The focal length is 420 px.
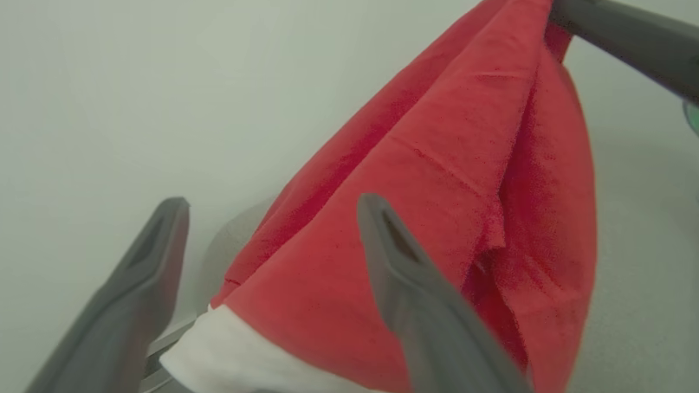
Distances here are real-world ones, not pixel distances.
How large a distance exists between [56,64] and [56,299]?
342 mm

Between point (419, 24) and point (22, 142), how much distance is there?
877 millimetres

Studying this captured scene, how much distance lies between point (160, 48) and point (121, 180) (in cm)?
20.5

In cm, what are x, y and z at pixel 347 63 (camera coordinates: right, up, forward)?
(-0.3, 29.8, 93.8)

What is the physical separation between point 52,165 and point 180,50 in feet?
0.816

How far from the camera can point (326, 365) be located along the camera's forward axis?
0.147m

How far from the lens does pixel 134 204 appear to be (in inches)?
24.50

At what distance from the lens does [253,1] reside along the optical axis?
67.6cm

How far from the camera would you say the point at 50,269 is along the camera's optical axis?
544 millimetres

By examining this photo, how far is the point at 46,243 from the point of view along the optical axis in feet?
1.729

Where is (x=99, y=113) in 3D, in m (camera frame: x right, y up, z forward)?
(-0.341, 0.114, 0.529)

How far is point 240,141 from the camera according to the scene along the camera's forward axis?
76.4 centimetres

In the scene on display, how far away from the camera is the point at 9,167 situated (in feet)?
1.502

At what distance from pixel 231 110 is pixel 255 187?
0.179 m

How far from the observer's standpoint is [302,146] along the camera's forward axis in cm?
91.0

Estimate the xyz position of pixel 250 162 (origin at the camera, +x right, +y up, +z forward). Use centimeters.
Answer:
(-19.0, 6.7, 80.1)

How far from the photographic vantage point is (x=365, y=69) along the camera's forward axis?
1.004 metres

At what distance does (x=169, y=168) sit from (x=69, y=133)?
172mm
